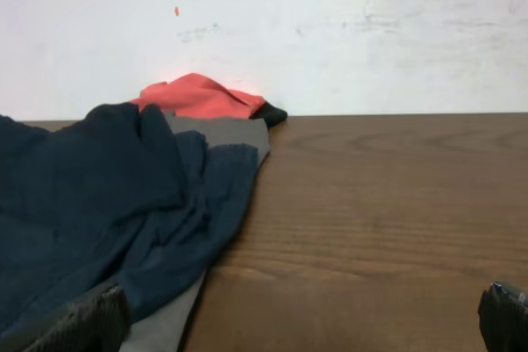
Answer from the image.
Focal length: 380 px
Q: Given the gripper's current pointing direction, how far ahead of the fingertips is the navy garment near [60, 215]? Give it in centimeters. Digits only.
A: 19.6
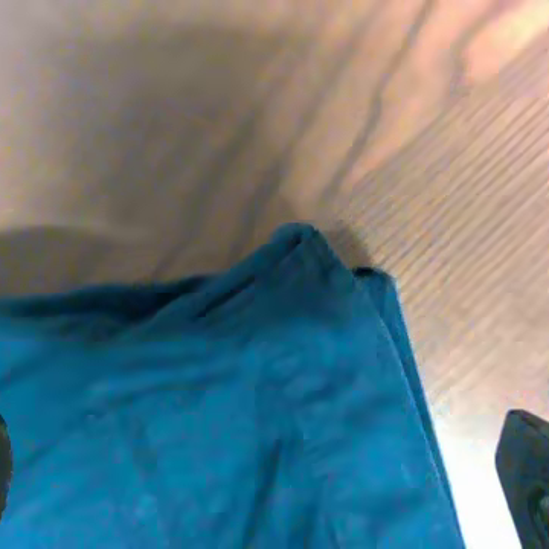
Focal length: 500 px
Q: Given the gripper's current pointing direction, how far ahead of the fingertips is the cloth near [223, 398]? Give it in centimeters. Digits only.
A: 9.2
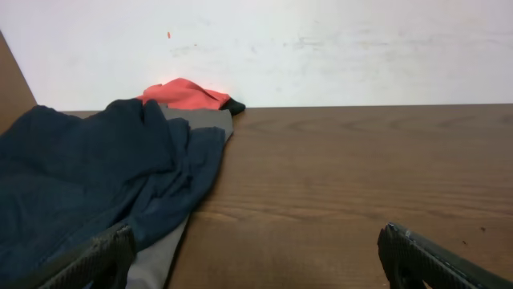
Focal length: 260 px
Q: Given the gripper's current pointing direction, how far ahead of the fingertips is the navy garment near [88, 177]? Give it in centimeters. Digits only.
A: 19.7
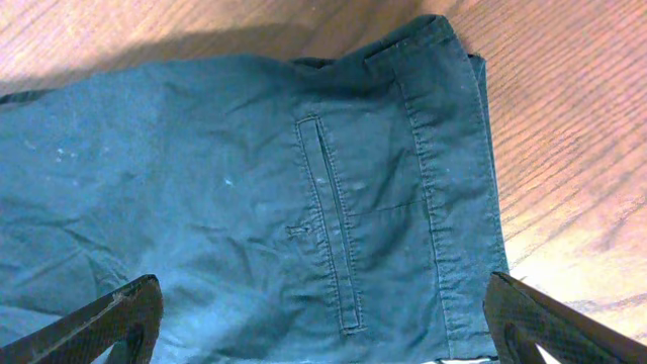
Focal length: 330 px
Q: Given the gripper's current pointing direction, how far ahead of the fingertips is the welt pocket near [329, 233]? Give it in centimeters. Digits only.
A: 12.4
